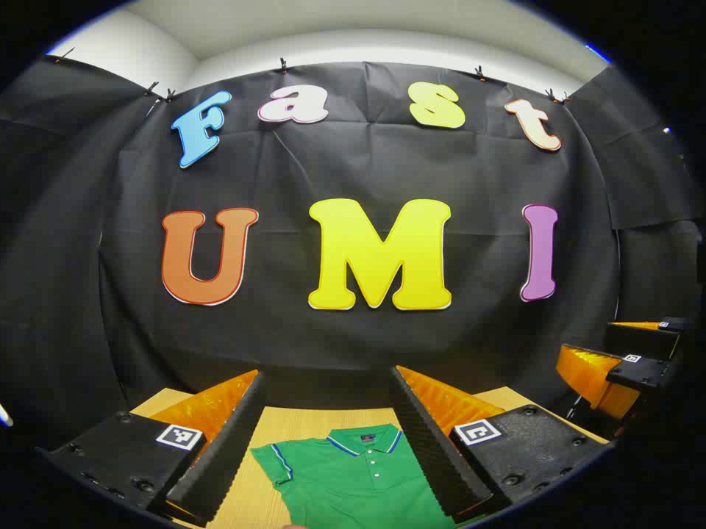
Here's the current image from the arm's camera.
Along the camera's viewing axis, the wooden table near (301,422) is 409 mm out.
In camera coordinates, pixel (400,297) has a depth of 477 mm.
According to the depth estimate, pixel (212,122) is 448 mm from the camera.
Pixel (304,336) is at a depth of 461 mm.
